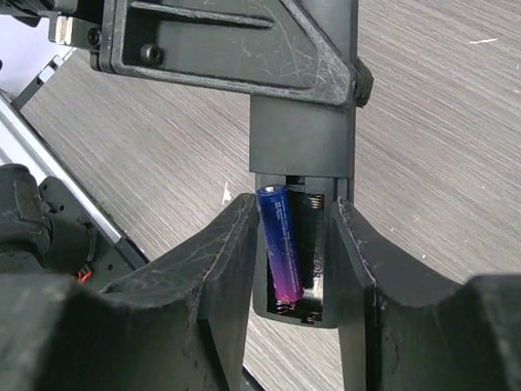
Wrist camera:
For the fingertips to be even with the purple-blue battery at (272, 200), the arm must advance 6 millimetres.
